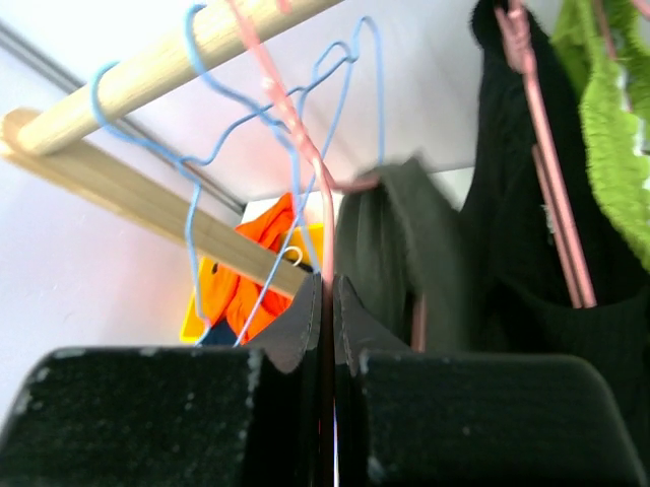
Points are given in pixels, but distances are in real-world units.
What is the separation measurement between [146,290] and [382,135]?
1.992 feet

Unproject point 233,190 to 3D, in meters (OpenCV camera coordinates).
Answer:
(-0.229, -0.126, 0.973)

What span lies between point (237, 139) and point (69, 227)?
36.4cm

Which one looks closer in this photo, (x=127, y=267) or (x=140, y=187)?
(x=140, y=187)

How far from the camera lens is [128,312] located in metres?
0.830

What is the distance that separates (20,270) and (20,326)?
96 mm

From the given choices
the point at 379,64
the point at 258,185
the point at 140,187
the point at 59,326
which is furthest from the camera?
the point at 258,185

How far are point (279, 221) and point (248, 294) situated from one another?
7.28 inches

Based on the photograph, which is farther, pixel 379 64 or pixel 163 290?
pixel 163 290

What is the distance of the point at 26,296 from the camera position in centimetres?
68.0

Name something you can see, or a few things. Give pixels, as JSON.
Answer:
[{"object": "pink hanger", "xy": [327, 218]}]

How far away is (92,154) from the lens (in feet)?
1.079

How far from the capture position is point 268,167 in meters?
0.857

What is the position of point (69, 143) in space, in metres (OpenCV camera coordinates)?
(-0.190, -0.072, 0.290)

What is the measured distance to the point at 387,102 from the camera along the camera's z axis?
2.052ft

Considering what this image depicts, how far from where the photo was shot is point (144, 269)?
2.860 feet

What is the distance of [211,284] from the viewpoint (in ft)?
2.706

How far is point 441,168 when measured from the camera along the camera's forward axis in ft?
2.458
